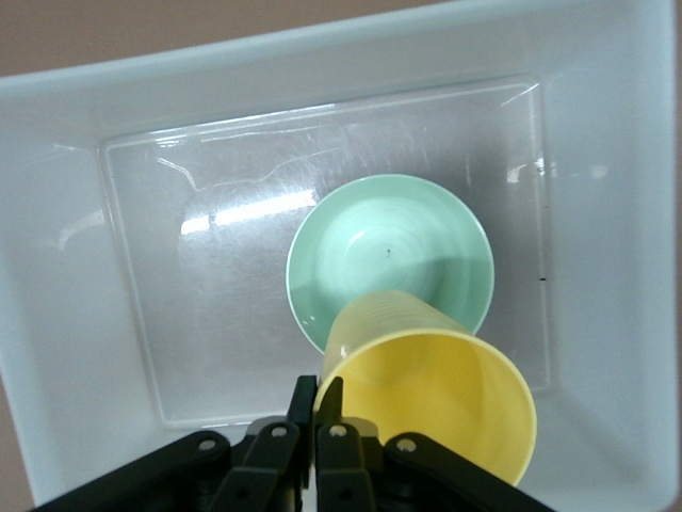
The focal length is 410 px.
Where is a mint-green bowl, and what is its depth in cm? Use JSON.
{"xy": [389, 232], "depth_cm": 28.1}
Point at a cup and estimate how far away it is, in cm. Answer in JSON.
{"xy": [418, 373], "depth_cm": 23.0}
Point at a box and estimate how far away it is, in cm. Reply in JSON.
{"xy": [150, 331], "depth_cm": 30.2}
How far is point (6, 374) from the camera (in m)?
0.205
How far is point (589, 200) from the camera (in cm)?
23.0
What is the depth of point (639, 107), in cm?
18.2
